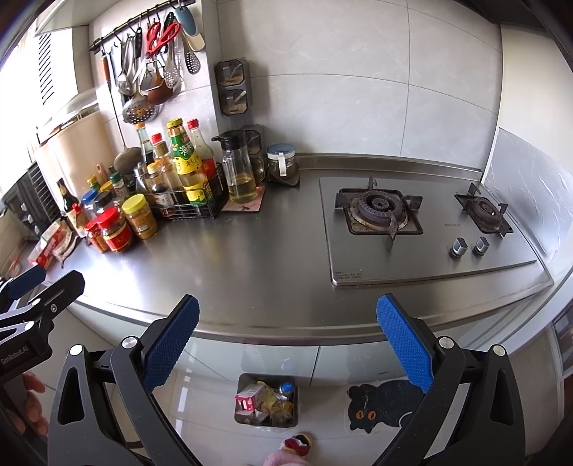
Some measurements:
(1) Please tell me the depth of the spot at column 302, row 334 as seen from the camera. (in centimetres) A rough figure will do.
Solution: It's roughly 32 centimetres from the lens.
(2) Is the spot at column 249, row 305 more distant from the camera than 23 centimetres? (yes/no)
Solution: yes
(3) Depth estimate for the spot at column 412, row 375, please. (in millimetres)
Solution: Close to 62 millimetres.
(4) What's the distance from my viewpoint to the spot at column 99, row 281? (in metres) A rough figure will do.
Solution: Depth: 0.41 metres.
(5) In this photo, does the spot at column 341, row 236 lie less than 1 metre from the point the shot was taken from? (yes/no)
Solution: yes
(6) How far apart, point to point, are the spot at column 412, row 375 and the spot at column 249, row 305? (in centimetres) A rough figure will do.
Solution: About 33 centimetres.
